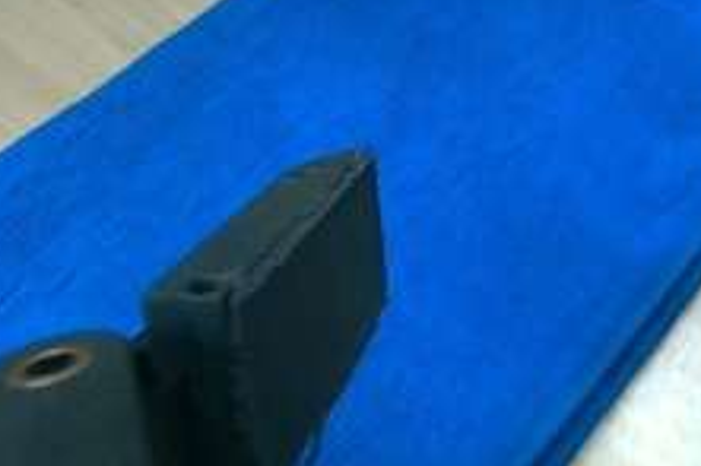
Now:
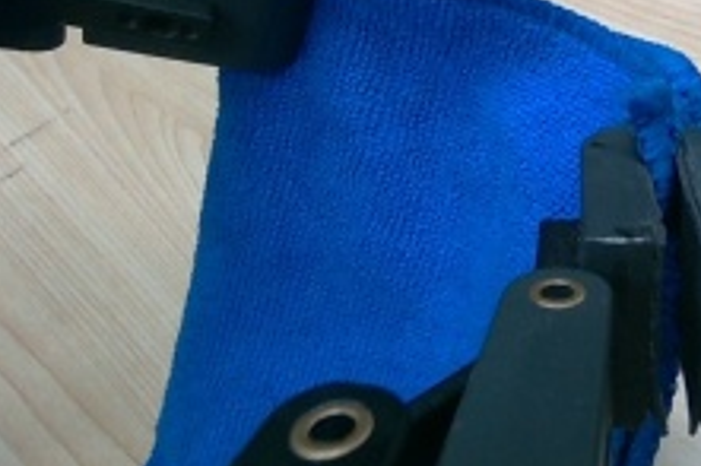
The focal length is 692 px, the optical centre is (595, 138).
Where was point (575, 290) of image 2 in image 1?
on the gripper
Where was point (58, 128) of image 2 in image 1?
out of view
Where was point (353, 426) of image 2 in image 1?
on the gripper
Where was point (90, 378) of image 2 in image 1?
out of view
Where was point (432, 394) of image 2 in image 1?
on the gripper
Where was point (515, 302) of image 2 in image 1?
on the gripper
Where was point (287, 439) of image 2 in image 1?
on the gripper
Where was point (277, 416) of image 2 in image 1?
on the gripper
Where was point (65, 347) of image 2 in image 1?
out of view
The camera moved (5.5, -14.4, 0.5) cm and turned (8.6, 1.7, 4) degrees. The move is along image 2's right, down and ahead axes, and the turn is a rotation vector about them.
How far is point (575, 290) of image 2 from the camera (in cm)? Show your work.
Same point in image 1: it moves with the camera, so can't triangulate
Depth by eye ≈ 7.2 cm
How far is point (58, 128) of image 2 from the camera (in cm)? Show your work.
Same point in image 1: out of view, so can't triangulate
Depth by eye ≈ 33.8 cm
